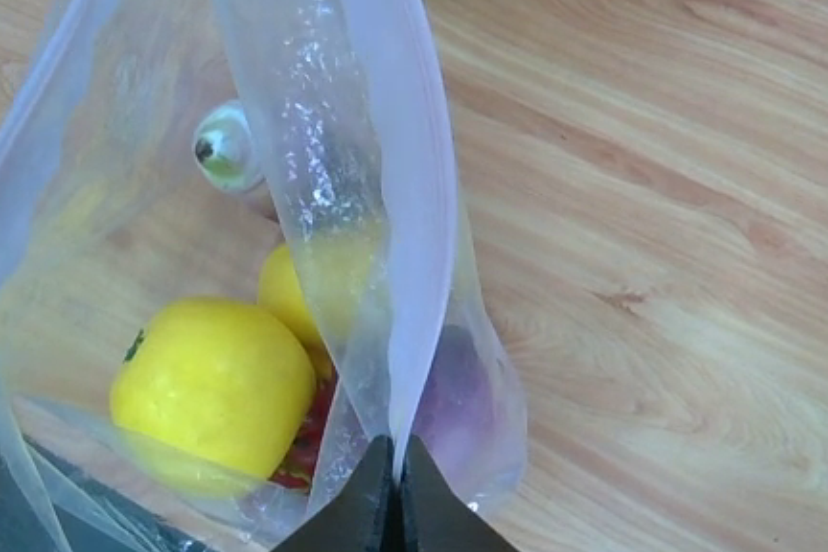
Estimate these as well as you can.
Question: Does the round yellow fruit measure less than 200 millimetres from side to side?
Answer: yes

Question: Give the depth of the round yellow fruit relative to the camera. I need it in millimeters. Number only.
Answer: 256

